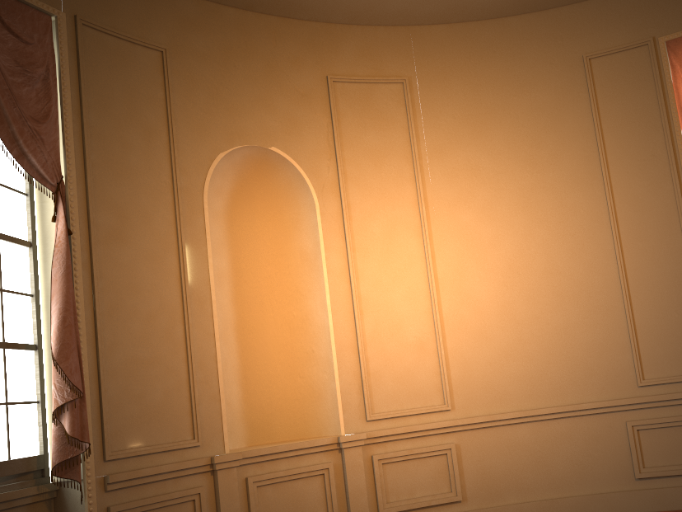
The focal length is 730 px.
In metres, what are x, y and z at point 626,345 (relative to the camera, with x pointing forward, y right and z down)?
(5.72, 2.30, 0.71)

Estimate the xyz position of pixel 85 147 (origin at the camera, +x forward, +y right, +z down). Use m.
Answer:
(4.71, -1.59, -0.67)

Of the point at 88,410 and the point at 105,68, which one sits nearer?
the point at 88,410

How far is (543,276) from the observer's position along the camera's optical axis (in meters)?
5.96

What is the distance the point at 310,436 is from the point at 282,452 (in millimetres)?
504

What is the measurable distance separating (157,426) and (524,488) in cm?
290

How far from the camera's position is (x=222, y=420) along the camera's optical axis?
502 centimetres

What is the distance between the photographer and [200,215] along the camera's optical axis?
17.3 feet

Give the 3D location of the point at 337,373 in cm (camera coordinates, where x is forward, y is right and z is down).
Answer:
(557, -3, 90)

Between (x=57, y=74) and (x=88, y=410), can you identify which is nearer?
(x=88, y=410)

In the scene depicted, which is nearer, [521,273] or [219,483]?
[219,483]

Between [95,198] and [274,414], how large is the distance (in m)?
2.15

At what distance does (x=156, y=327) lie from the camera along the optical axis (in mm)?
4852

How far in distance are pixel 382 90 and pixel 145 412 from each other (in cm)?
327

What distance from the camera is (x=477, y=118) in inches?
246

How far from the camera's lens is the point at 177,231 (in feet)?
16.8

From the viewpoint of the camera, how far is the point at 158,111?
5.25 metres

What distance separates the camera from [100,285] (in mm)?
4603

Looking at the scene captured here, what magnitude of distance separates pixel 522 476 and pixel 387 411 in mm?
1217

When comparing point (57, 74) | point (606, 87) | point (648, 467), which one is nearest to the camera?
point (57, 74)

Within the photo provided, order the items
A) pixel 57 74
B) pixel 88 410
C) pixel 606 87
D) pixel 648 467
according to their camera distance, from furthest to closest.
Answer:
pixel 606 87 → pixel 648 467 → pixel 57 74 → pixel 88 410

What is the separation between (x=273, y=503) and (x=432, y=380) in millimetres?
1567

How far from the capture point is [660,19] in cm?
597
